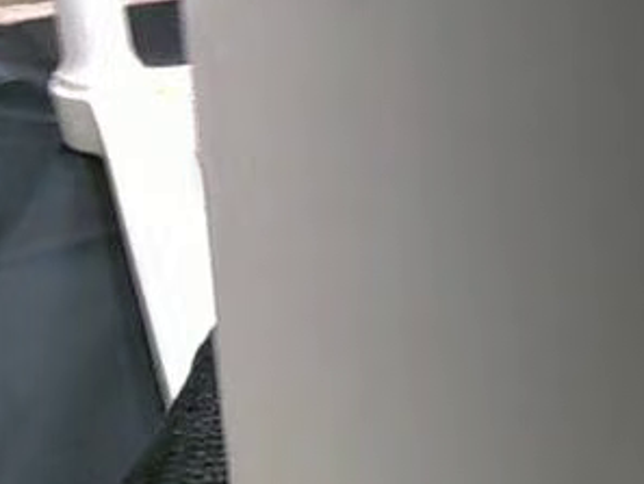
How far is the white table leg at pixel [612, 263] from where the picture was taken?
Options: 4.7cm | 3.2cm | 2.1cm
4.7cm
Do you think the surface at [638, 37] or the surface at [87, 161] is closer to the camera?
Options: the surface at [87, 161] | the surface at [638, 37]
the surface at [638, 37]
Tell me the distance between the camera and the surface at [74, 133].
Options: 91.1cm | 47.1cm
47.1cm
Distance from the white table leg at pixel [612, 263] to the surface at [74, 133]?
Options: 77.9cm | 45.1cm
45.1cm
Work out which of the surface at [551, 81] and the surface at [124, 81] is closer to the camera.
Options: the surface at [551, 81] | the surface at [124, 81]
the surface at [551, 81]
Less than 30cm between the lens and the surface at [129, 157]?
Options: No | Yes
No
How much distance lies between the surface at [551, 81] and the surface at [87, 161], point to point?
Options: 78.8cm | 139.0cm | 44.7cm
44.7cm
